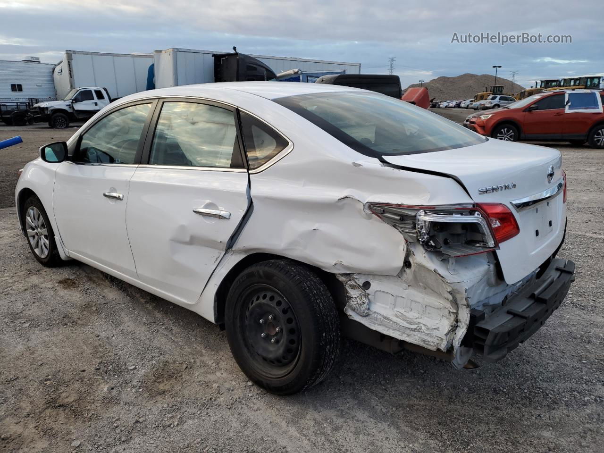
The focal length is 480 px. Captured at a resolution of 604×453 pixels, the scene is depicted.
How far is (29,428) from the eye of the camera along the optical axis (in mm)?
2383

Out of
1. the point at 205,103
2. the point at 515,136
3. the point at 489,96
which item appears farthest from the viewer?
the point at 489,96

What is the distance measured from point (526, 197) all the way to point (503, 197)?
0.73 ft

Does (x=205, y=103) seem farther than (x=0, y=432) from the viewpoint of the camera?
Yes

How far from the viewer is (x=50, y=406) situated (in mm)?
2539

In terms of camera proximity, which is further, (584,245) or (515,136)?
(515,136)

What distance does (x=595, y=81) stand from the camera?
37.7 metres

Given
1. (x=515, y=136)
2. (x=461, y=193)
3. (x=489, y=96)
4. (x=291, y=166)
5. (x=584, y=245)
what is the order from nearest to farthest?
1. (x=461, y=193)
2. (x=291, y=166)
3. (x=584, y=245)
4. (x=515, y=136)
5. (x=489, y=96)

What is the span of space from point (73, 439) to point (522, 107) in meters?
13.9

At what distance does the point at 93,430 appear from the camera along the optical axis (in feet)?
7.76

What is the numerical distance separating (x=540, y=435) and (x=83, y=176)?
3371mm

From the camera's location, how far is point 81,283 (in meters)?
4.11

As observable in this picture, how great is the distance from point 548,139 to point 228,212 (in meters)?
13.3

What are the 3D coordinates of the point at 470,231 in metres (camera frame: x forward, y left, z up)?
(2.05, -0.73, -0.02)

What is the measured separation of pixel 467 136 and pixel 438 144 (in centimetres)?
48

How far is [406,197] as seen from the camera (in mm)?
2049

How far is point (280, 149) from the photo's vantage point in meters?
2.53

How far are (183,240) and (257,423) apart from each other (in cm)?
111

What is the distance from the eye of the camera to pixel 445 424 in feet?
7.82

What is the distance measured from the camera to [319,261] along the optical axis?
2.32 metres

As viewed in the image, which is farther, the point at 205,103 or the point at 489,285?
the point at 205,103

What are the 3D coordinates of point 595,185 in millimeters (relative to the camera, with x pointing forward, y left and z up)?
(8141, -5020, 707)

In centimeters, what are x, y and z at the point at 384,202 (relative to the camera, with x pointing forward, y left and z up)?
(209, -36, 11)
